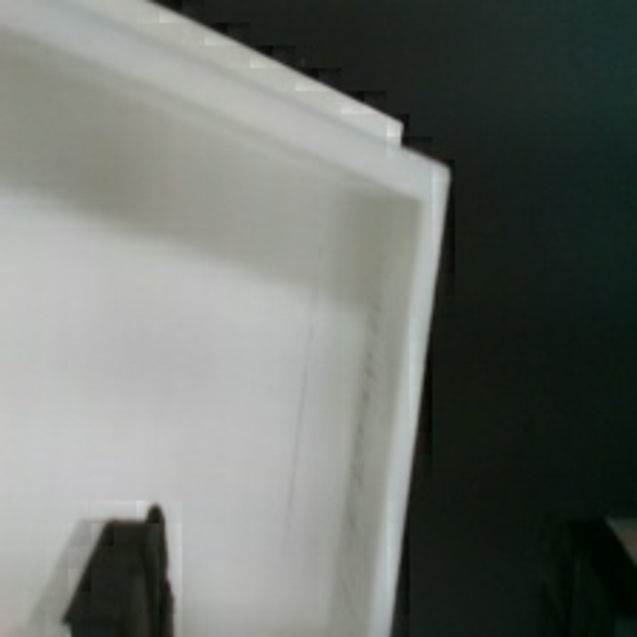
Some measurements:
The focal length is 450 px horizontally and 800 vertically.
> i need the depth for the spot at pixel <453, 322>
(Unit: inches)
8.4 inches.
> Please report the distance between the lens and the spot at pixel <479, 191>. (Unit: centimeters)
21.0 centimeters.
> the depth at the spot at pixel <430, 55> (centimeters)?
20.2 centimeters.
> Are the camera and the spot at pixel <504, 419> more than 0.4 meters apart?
Nope.
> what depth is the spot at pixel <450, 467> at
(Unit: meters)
0.217 meters.
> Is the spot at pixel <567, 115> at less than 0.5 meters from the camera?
Yep.
